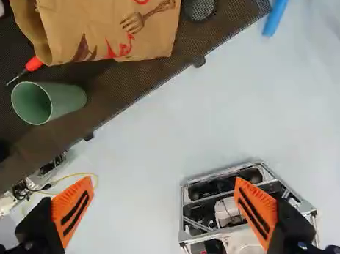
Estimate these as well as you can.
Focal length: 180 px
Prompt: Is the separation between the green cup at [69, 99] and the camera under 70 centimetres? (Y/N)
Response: Y

